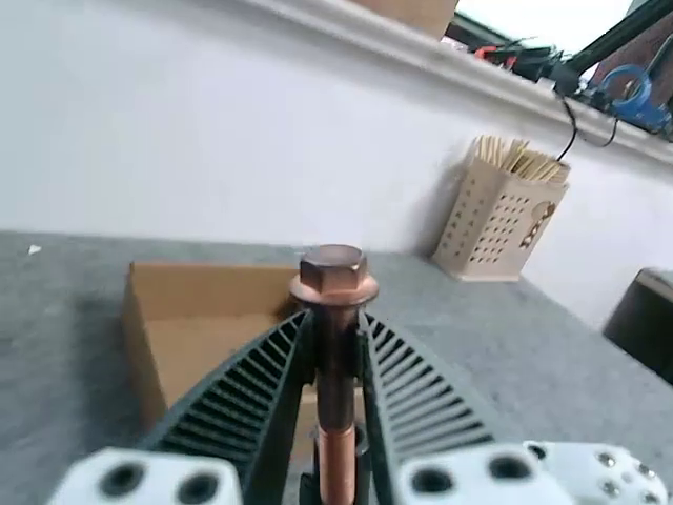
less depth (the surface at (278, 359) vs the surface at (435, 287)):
The surface at (278, 359)
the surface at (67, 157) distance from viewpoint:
41.0 cm
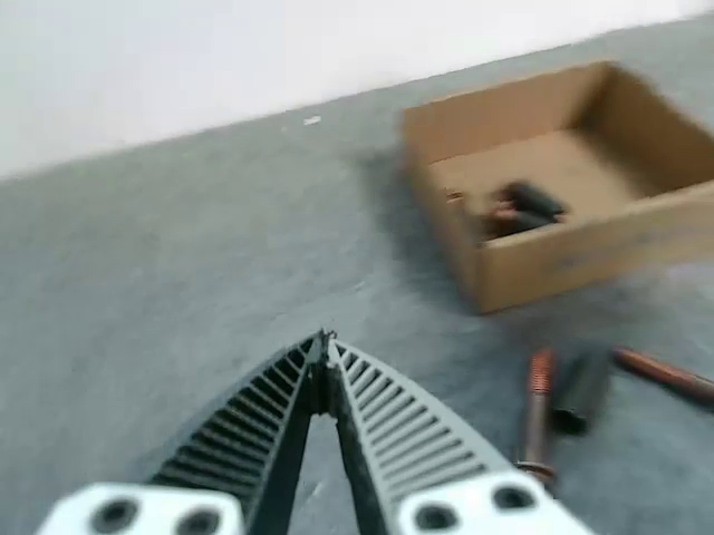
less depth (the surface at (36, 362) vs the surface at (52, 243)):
The surface at (36, 362)
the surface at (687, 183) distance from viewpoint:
31.3 cm
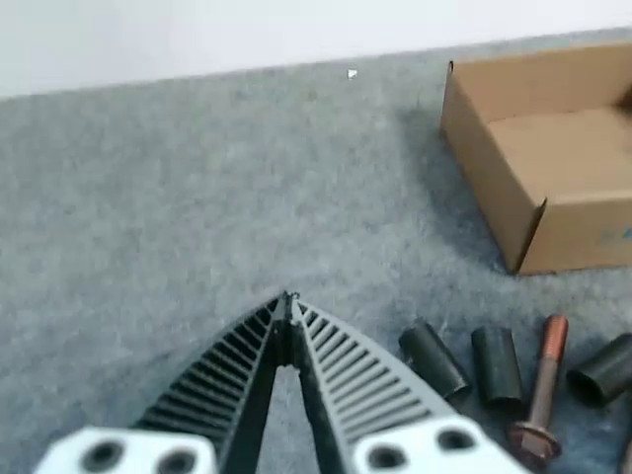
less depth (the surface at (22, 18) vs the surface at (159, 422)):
The surface at (159, 422)
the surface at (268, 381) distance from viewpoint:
11.2 cm
